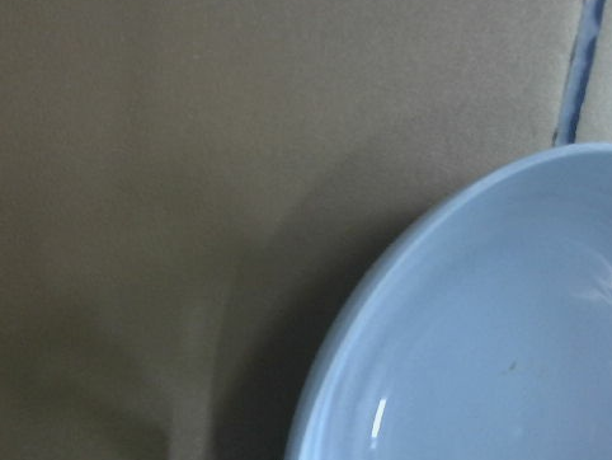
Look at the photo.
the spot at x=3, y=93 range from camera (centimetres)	13.1
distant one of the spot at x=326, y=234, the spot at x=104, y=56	spot at x=326, y=234
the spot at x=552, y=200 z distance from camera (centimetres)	19.0
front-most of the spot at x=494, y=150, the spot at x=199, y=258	spot at x=199, y=258
